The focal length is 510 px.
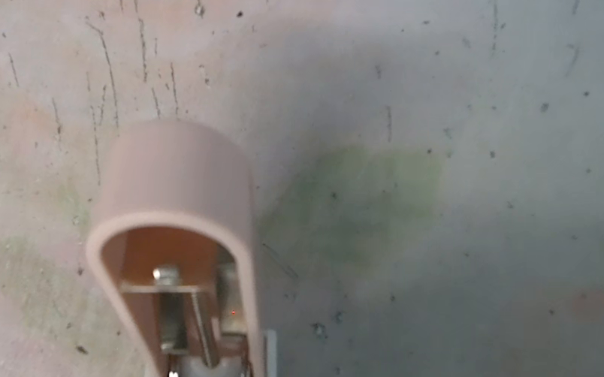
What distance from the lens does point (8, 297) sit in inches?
4.83

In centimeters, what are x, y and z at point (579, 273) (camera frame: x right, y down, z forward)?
(6.1, 1.8, 13.2)

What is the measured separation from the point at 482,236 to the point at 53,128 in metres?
0.11

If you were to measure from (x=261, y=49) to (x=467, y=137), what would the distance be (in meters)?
0.06

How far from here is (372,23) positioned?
13.9 centimetres

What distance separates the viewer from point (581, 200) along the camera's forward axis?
13.4cm

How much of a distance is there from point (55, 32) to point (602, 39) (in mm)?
141

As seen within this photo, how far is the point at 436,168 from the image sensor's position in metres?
0.13

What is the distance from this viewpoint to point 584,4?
0.14 m

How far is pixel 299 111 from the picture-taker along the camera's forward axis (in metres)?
0.13

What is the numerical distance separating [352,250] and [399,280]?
12 millimetres

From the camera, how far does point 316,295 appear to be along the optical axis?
0.418 feet

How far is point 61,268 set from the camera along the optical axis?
4.91 inches

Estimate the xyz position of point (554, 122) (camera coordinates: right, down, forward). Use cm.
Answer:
(5.8, -1.5, 13.7)

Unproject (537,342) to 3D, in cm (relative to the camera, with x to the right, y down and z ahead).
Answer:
(5.1, 3.3, 12.9)

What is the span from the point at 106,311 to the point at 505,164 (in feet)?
0.34

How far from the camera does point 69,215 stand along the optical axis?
0.13 metres
